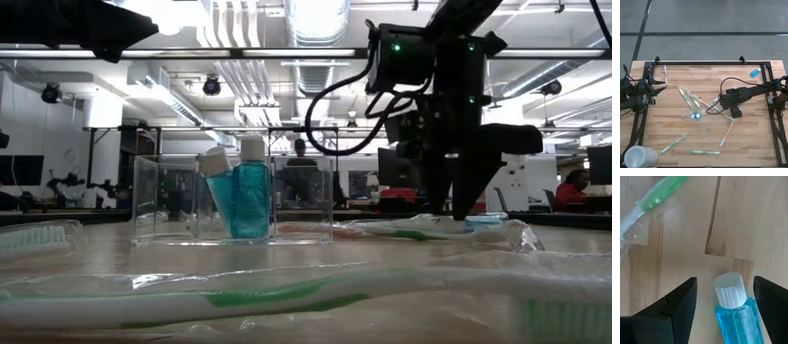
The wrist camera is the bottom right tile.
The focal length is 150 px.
the white cap at x=729, y=289 span across = 2.3 cm
3D distance between the green wrapped toothbrush at x=621, y=231 and the white cap at x=729, y=289 = 9.0 cm
